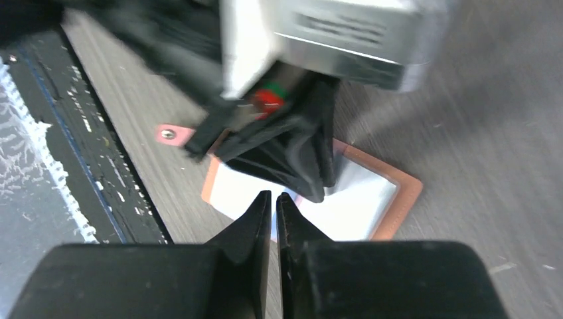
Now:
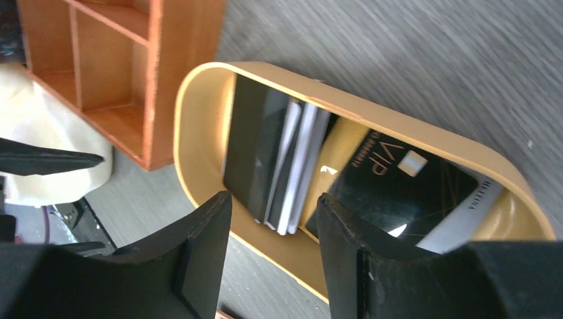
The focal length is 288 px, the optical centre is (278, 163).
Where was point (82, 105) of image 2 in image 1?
out of view
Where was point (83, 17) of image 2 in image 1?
out of view
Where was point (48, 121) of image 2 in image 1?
out of view
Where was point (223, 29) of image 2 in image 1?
out of view
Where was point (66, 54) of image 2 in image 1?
out of view
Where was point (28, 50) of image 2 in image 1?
out of view
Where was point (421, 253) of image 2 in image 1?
on the gripper
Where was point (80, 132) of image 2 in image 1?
out of view
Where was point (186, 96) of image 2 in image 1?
out of view
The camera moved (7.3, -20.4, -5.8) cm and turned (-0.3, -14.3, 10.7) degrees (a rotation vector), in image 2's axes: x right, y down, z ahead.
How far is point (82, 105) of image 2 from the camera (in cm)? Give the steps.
In image 1: out of view, so can't triangulate
Depth ≈ 23.2 cm
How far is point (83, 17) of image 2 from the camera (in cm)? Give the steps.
In image 1: out of view, so can't triangulate
Depth ≈ 20.0 cm
